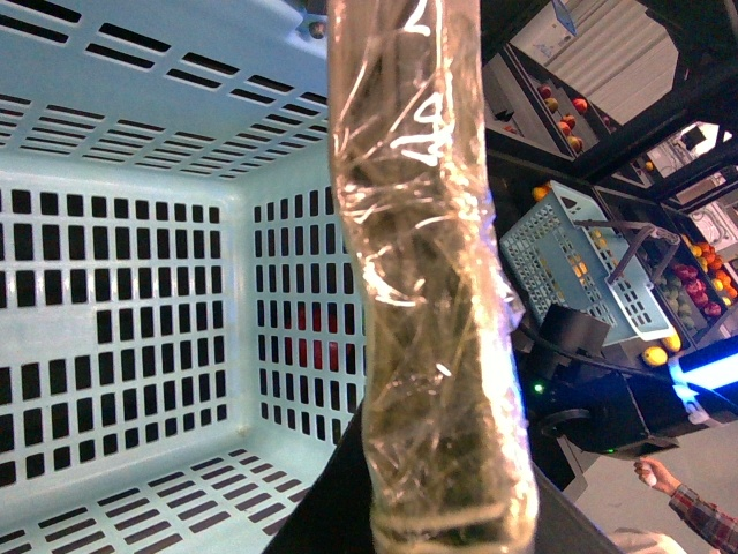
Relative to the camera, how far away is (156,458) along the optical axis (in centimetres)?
30.8

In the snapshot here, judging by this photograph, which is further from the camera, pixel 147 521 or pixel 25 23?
pixel 147 521

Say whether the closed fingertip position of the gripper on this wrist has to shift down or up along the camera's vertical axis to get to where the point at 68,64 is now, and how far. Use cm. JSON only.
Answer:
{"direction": "up", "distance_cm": 9.8}

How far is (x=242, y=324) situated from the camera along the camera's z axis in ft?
1.168

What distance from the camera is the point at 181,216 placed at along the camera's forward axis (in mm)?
327

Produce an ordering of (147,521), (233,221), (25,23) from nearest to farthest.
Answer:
(25,23) < (147,521) < (233,221)

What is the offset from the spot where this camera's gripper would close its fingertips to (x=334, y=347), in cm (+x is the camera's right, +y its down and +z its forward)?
(-3.2, 2.4, 19.6)

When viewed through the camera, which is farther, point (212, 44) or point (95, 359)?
point (95, 359)

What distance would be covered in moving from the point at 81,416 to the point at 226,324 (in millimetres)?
109

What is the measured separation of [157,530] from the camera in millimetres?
251

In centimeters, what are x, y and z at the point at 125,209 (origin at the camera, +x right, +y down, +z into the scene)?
(-16.0, -4.8, 29.9)

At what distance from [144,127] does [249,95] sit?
0.061 metres

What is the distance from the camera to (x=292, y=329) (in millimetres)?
327

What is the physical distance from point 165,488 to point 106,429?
0.056 metres

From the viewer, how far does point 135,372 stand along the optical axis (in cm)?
30.5

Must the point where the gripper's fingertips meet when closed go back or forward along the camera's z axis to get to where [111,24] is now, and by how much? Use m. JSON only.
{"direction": "forward", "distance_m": 0.048}

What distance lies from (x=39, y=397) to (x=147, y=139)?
0.164m

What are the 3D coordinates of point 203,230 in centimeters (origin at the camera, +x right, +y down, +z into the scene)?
(-12.2, -3.9, 33.7)

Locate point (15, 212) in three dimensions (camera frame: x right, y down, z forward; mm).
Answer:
(-199, -39, 256)

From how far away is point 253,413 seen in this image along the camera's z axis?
35.9cm

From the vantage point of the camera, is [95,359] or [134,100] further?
[95,359]

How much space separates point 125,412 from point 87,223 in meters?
0.125

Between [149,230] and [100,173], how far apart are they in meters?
0.045

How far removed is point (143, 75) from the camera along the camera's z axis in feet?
0.577

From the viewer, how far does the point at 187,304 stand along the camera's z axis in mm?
330

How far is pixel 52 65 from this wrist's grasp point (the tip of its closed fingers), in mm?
172

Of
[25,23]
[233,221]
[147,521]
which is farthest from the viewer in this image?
[233,221]
